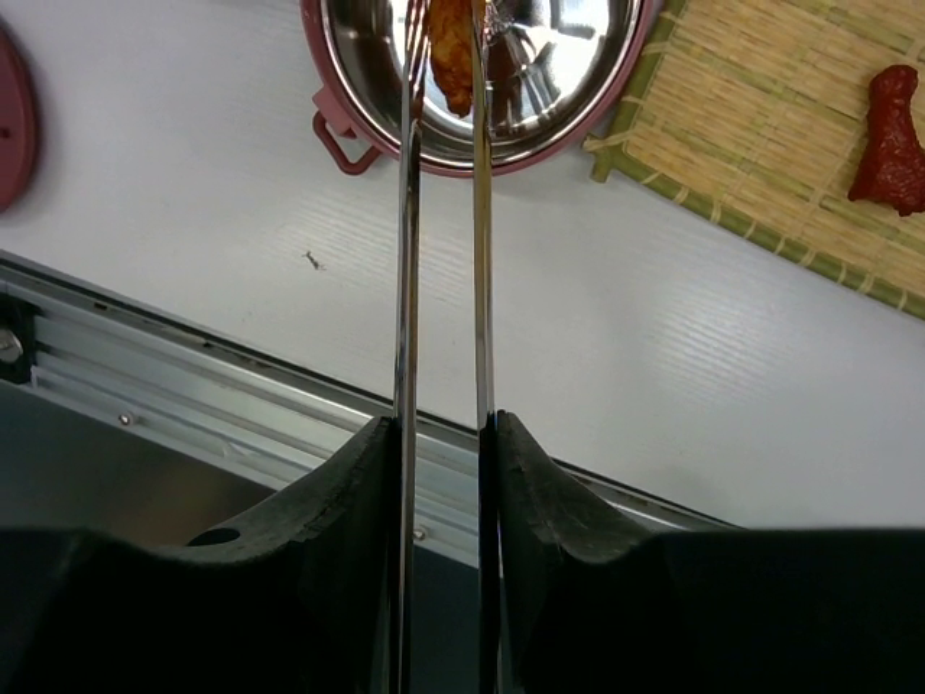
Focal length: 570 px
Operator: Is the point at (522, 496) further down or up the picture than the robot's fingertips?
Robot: down
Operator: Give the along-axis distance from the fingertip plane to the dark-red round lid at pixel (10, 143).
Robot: ~0.255m
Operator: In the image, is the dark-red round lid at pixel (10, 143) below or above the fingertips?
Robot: above
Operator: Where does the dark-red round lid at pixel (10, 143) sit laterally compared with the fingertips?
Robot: left by 0.285m
